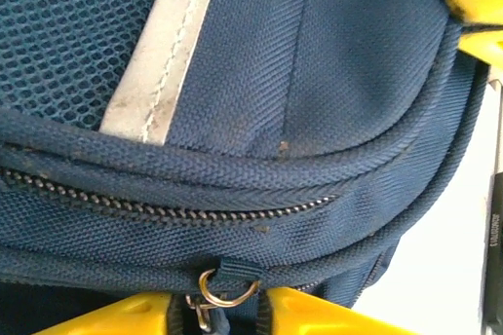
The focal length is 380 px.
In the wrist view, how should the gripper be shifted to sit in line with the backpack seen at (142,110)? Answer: 1.4 centimeters to the left, 5.2 centimeters up
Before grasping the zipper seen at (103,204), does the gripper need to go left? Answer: Yes
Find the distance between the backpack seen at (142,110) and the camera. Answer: 6.4 centimeters
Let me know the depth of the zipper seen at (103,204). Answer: 6.1 centimeters
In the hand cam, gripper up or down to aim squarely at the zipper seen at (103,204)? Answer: Up
